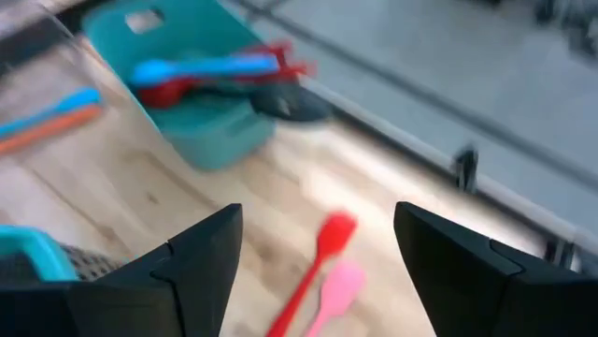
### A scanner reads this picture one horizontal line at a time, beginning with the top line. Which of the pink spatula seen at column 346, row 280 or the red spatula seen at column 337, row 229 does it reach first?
The red spatula

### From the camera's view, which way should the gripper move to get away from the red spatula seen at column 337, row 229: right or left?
Left

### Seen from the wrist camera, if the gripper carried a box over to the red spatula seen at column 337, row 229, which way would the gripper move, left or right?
Right

